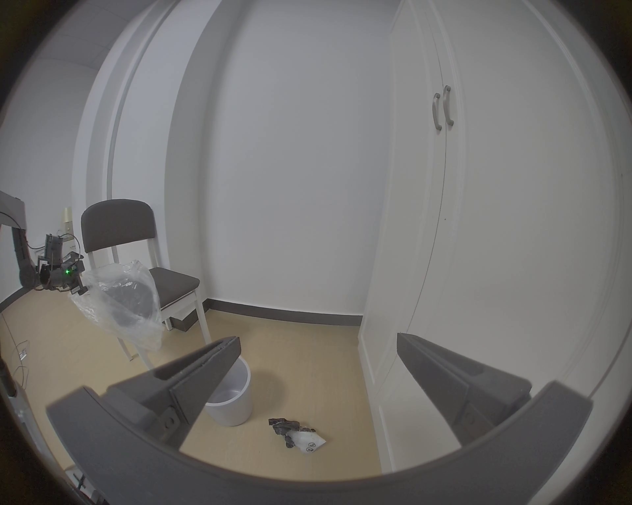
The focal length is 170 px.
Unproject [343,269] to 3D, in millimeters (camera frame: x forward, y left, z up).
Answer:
(1010, -164, -96)

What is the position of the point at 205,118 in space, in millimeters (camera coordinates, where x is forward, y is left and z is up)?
(768, 691, 844)

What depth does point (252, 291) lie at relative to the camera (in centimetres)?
107.0

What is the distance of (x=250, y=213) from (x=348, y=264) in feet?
2.139

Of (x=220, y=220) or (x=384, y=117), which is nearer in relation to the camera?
(x=384, y=117)

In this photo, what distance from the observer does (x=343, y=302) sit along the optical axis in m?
1.070

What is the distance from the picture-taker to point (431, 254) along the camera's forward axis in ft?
1.173

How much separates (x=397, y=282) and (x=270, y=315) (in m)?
0.893

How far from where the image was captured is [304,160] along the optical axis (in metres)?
0.847

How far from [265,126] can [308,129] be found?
9.69 inches

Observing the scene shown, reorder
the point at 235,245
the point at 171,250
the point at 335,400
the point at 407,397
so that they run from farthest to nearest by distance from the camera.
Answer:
1. the point at 235,245
2. the point at 171,250
3. the point at 335,400
4. the point at 407,397

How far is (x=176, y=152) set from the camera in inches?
25.49

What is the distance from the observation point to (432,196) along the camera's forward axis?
0.355 meters

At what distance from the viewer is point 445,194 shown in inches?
12.02

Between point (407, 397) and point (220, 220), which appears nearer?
point (407, 397)

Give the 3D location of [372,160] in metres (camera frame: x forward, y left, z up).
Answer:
(0.833, -0.305, 0.504)

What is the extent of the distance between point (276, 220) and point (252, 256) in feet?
0.902

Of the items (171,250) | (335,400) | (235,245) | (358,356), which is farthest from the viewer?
(235,245)

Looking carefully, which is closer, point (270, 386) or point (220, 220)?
point (270, 386)

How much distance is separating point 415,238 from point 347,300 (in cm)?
72.6

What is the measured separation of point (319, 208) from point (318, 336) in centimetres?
77.6

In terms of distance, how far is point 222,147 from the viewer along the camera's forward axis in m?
0.825

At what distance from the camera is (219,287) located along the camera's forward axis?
107.3cm
